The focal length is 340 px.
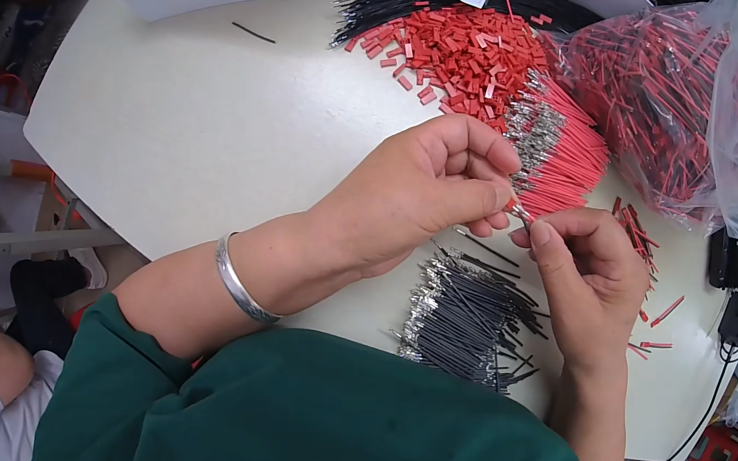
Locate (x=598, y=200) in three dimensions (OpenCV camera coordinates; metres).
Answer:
(0.214, -0.029, 0.260)

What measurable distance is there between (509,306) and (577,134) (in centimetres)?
15.8

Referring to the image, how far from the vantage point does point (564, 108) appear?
236 millimetres

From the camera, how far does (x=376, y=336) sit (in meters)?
0.265

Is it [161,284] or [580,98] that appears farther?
[580,98]

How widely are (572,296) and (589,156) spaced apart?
14.2cm

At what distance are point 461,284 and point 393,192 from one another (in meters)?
0.120

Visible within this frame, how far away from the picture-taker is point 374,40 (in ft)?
0.839

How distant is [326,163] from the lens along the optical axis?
266 mm

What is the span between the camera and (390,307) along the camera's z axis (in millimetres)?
267

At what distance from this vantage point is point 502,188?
194 millimetres

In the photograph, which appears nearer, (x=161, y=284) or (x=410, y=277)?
(x=161, y=284)

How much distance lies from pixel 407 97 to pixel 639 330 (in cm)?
34.5

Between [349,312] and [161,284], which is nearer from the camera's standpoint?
[161,284]

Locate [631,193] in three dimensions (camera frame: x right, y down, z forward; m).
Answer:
(0.264, -0.039, 0.262)

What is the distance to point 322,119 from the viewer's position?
0.858ft

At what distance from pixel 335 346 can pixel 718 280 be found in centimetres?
48.0

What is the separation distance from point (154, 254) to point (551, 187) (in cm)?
35.6

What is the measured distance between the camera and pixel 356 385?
185mm

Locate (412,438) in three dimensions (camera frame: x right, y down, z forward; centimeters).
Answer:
(2.2, 12.2, 16.7)

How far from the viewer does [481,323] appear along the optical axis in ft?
0.797
